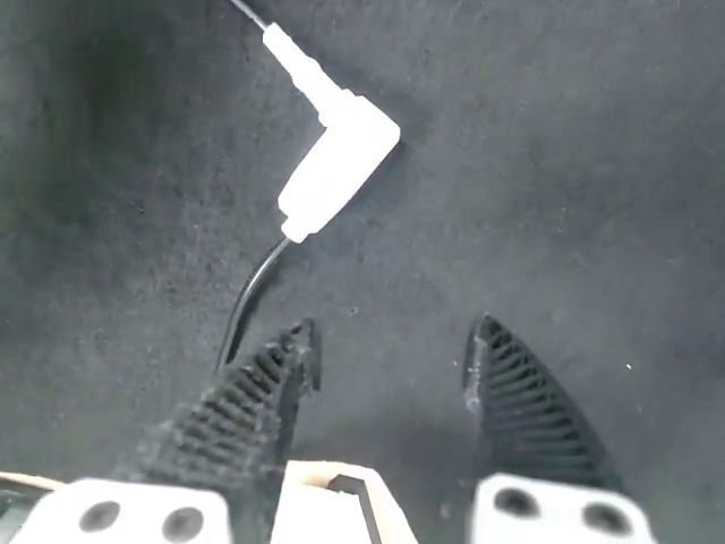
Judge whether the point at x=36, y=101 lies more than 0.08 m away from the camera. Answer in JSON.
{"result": true}

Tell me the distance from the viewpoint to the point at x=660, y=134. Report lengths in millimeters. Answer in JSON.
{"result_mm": 200}

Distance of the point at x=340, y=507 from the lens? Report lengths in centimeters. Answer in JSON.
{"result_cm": 24.3}

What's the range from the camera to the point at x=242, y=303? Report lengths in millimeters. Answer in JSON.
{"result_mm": 213}

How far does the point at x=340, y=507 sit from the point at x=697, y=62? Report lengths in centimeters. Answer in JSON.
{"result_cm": 23.9}

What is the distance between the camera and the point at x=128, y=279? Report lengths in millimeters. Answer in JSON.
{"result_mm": 215}

